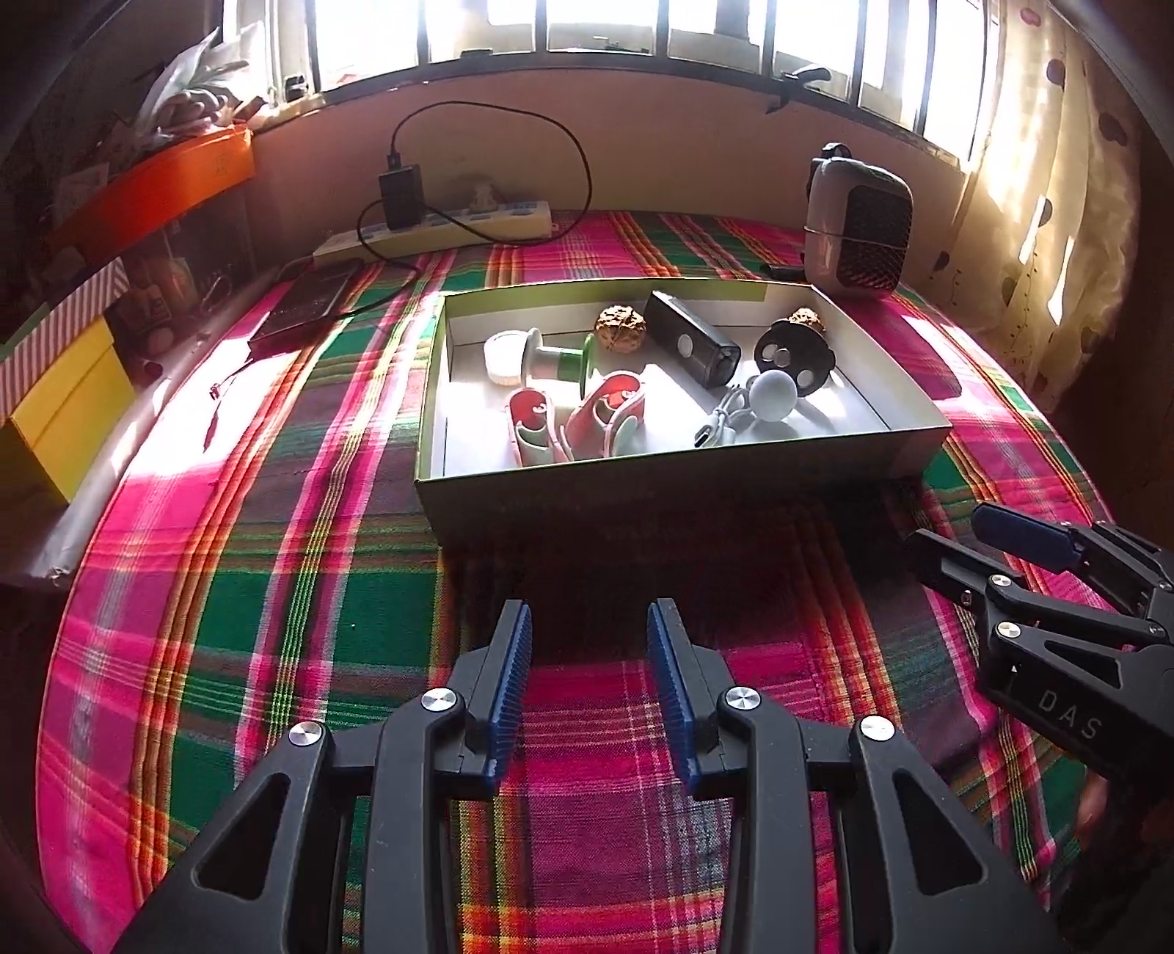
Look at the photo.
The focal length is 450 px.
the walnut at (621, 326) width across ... 2.7 cm
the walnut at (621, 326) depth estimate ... 22.8 cm
